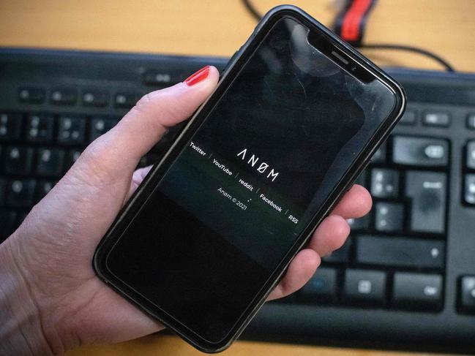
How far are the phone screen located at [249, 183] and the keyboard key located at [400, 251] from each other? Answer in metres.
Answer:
Roughly 0.082 m in a straight line.
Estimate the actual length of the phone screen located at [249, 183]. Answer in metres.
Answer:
Roughly 0.137 m at its longest.
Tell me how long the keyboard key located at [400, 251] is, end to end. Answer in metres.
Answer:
Approximately 0.042 m.
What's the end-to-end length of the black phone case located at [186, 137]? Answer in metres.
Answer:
Looks like 0.153 m.
